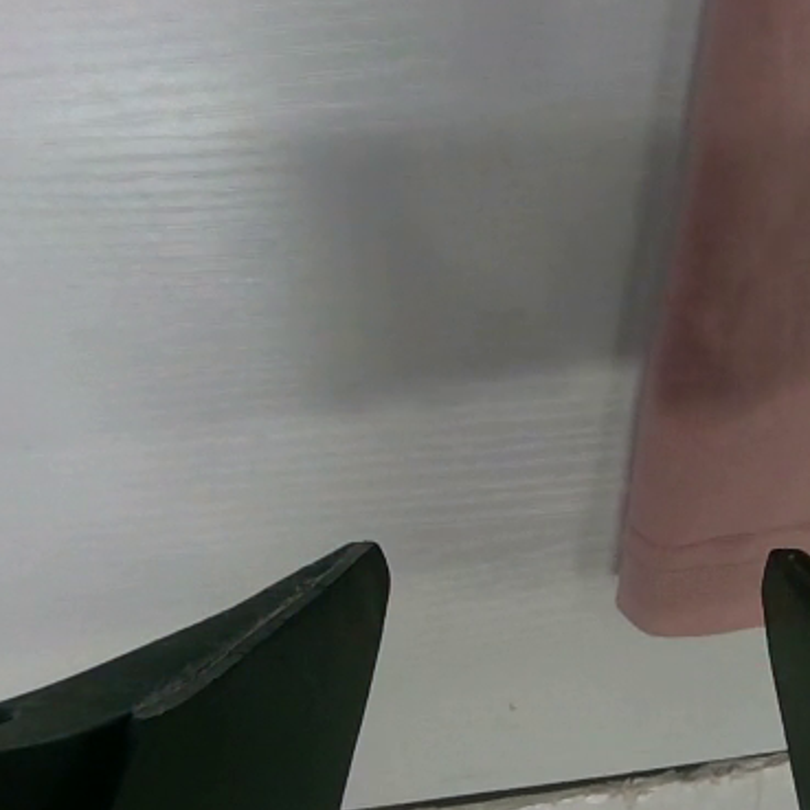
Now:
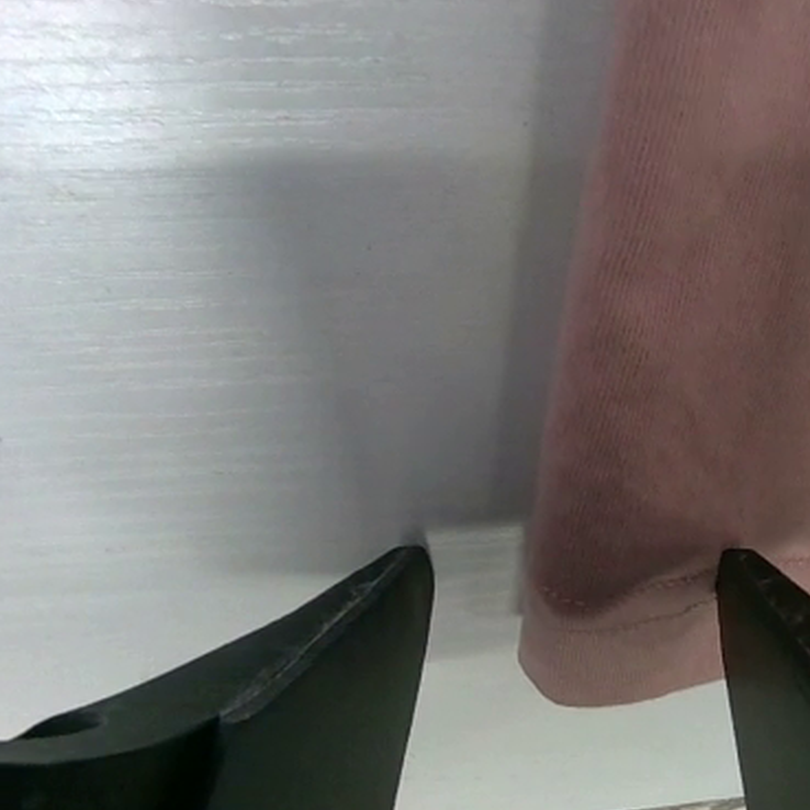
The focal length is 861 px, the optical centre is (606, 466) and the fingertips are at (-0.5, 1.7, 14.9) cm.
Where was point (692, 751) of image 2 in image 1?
[748, 701]
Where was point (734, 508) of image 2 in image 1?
[778, 478]
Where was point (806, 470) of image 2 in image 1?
out of view
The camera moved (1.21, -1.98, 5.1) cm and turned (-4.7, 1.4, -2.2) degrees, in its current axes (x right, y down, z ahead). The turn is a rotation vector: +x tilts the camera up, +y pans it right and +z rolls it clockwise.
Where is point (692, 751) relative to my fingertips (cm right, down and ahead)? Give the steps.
Same point in image 1: (748, 701)
Lens distortion: small
With the camera's turn undone = (748, 701) rotated by (4.7, -1.4, 2.2) degrees = (716, 631)
Disparity in y = 631 - 751 = -120 px
Pixels from centre = 631 - 466 = 165 px
Depth = (focal length · move down - pixels from centre · move ahead) / disparity = (861 · (-1.98) - 165 · 5.1) / (-120) = (-1704.78 - 841.5) / (-120) = -2546.28 / (-120) = 21.2 cm
Right of the camera = (x - centre x) · depth / focal length = (692 - 606) · 21.2 / 861 = 2.1 cm
Down from the camera = (y - centre y) · depth / focal length = (751 - 466) · 21.2 / 861 = 7.0 cm
Offset = (right, down, depth) - fingertips = (2.1, 7.0, 21.2) - (-0.5, 1.7, 14.9) = (2.6, 5.3, 6.3) cm
If I closed now, would that point be between the fingertips? no
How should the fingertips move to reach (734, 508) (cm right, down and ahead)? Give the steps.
Same point in image 1: (778, 478)
Lens distortion: small
With the camera's turn undone = (778, 478) rotated by (4.7, -1.4, 2.2) degrees = (757, 414)
Disparity in y = 414 - 508 = -94 px
Pixels from centre = 414 - 466 = -52 px
Depth = (focal length · move down - pixels from centre · move ahead) / disparity = (861 · (-1.98) - (-52) · 5.1) / (-94) = (-1704.78 - (-265.2)) / (-94) = -1439.58 / (-94) = 15.3 cm
Right of the camera = (x - centre x) · depth / focal length = (734 - 606) · 15.3 / 861 = 2.3 cm
Down from the camera = (y - centre y) · depth / focal length = (508 - 466) · 15.3 / 861 = 0.7 cm
Offset = (right, down, depth) - fingertips = (2.3, 0.7, 15.3) - (-0.5, 1.7, 14.9) = (2.8, -1.0, 0.4) cm
If I closed now, would that point be between the fingertips? maybe
